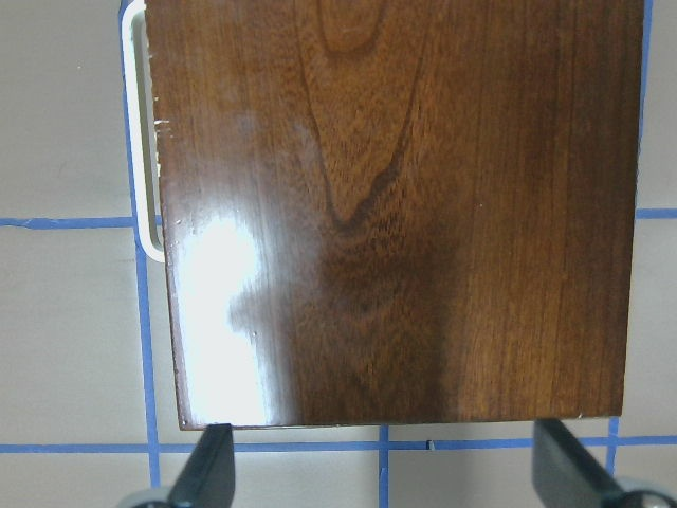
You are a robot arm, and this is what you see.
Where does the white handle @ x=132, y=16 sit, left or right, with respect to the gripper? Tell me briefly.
From what I can see, left.

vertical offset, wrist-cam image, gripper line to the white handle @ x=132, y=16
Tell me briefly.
18.9 centimetres up in the wrist view.

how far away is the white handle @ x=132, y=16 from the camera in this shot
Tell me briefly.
Its depth is about 30.4 centimetres.

